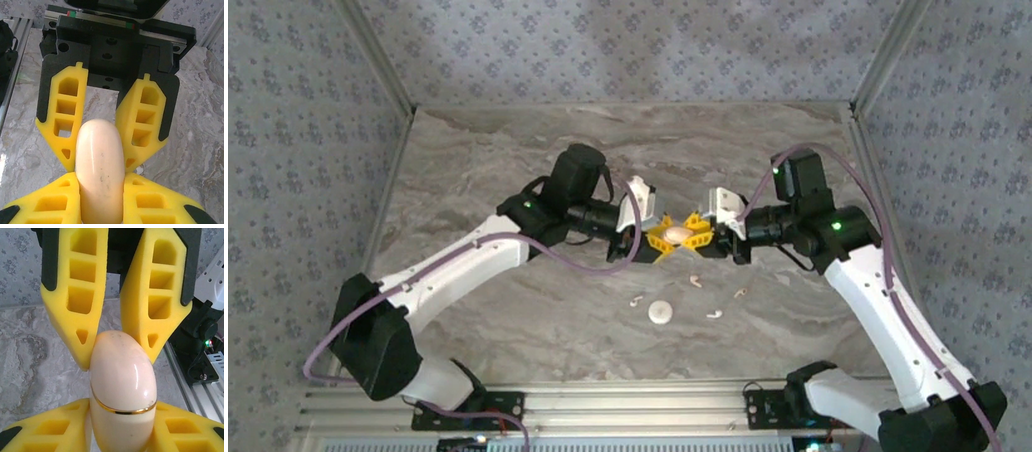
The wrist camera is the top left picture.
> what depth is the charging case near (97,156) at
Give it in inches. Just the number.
3.1
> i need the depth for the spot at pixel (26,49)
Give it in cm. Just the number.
57.7
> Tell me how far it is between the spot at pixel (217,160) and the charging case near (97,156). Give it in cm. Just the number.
47.2
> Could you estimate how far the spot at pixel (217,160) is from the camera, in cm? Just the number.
46.5
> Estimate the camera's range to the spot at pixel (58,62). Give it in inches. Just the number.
4.2
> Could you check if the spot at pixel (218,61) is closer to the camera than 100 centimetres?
Yes
